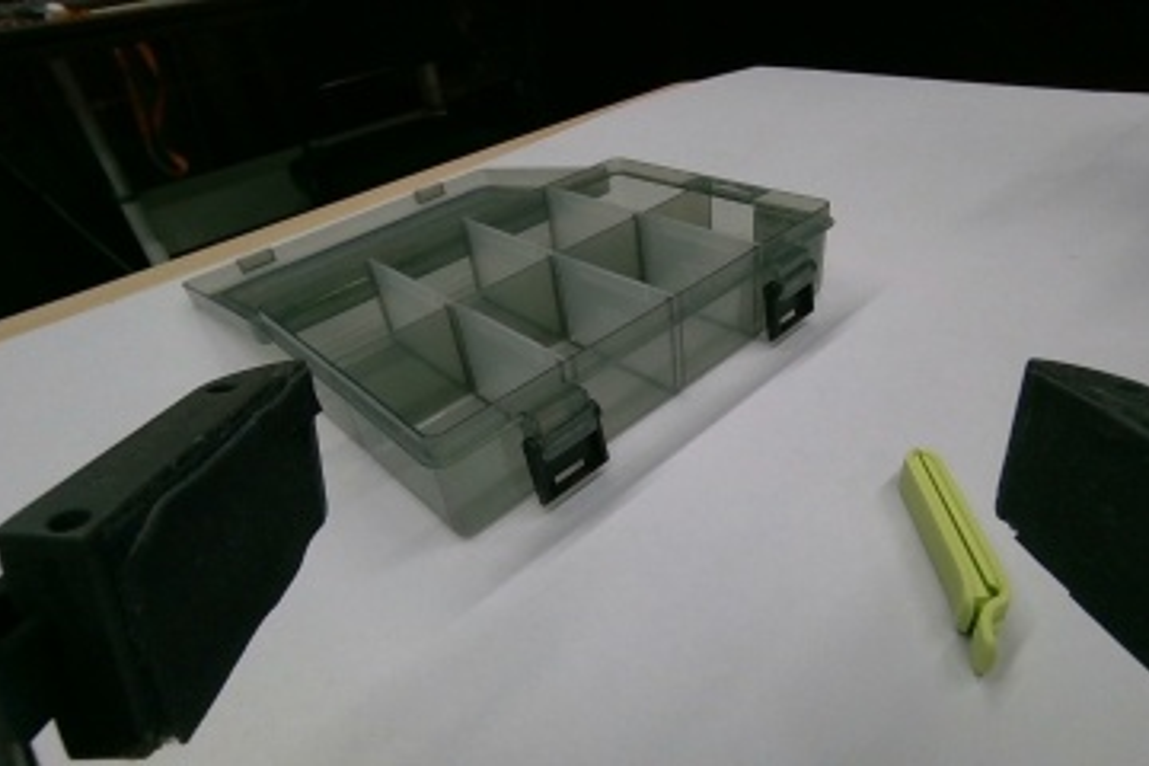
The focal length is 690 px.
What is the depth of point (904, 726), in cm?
14.7
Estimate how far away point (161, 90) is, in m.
1.216
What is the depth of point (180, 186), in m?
1.349
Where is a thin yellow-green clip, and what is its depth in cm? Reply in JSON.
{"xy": [962, 556], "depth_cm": 16.9}
